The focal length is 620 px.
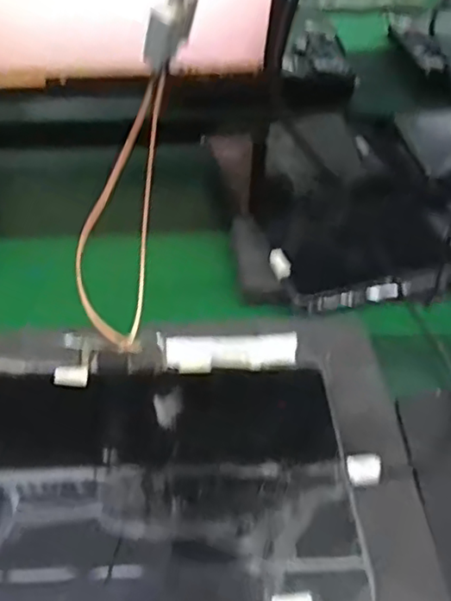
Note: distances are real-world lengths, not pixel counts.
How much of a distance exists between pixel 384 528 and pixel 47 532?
21.2 cm

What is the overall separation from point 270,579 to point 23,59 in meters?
0.55

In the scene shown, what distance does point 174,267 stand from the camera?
0.57 m

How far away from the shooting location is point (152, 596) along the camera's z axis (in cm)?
38.5

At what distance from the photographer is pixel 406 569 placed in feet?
1.33

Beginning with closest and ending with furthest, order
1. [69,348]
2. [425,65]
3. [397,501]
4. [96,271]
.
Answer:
[397,501], [69,348], [96,271], [425,65]

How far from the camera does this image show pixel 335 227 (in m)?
0.60

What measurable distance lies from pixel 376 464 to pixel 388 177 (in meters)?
0.34

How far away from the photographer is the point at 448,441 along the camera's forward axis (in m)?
0.49

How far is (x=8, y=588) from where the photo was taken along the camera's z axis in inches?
14.80

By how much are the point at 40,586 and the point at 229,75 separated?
53.9cm

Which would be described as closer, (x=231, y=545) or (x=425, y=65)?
(x=231, y=545)

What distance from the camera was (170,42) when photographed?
13.31 inches

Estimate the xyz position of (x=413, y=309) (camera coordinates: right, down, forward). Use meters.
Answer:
(0.157, 0.006, 0.543)

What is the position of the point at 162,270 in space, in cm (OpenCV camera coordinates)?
(-5.8, -2.8, 56.5)

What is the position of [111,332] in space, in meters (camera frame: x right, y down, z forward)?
(-0.092, 0.025, 0.500)

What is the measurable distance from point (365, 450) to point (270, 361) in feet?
0.31

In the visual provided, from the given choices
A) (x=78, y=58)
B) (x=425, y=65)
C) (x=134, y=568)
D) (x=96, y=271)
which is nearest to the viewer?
(x=134, y=568)

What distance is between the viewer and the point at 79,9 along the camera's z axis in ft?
2.01

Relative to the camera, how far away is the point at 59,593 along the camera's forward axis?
379 mm

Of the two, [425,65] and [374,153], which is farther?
[425,65]

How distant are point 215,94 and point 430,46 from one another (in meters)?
0.34

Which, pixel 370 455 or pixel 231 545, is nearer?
pixel 231 545
